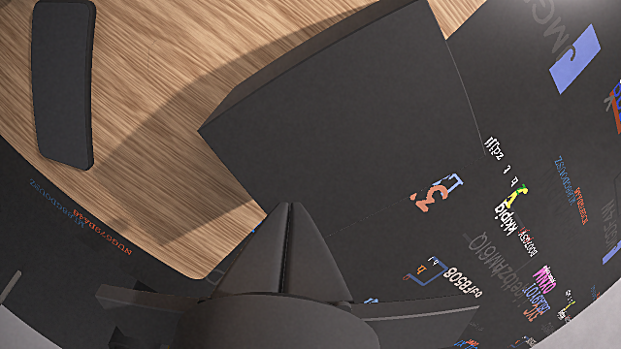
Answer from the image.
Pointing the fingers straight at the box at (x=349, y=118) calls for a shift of 25mm right and 38mm up.
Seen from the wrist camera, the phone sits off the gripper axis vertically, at 57mm up.
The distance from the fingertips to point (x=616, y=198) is 440mm.
